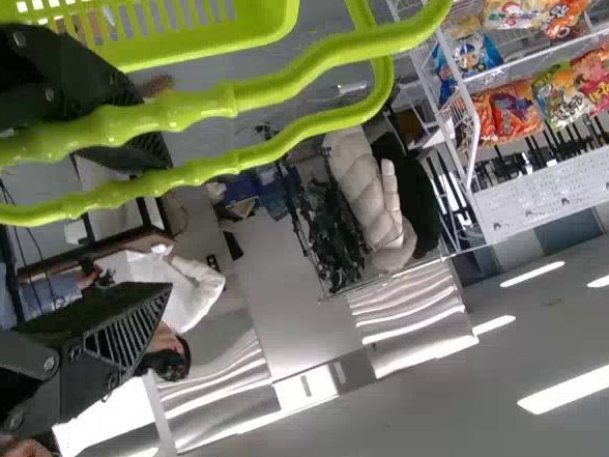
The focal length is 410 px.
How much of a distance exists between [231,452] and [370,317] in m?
1.966

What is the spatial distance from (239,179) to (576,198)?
324.7 cm

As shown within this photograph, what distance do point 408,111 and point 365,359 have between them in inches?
93.43

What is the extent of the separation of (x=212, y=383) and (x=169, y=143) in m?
2.153

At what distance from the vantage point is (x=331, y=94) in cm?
325.2

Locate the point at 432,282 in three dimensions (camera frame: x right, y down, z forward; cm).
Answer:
(117.0, 49.3, 373.6)

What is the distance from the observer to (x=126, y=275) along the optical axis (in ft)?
6.137

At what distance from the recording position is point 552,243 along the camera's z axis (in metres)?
8.527

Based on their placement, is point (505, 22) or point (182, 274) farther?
point (182, 274)

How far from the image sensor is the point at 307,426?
13.112 feet

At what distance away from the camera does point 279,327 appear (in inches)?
193.92

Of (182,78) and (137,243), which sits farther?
(182,78)

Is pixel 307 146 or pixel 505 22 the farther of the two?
pixel 307 146

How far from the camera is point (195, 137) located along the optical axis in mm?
3109

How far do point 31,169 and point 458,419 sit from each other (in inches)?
139.82

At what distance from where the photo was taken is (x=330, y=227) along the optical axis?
3.261 meters

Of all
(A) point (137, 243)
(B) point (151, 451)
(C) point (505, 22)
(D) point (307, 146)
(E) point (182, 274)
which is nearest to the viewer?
(C) point (505, 22)

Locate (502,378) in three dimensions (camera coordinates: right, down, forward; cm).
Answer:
(172.4, 130.7, 353.1)

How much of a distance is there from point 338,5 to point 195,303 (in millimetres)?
1824

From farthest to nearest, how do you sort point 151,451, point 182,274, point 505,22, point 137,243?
point 151,451, point 182,274, point 137,243, point 505,22

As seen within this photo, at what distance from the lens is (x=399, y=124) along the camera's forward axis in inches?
153.80

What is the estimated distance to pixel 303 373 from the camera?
12.154ft

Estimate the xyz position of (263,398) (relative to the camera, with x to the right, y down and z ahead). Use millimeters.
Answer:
(-373, 1548, 3690)
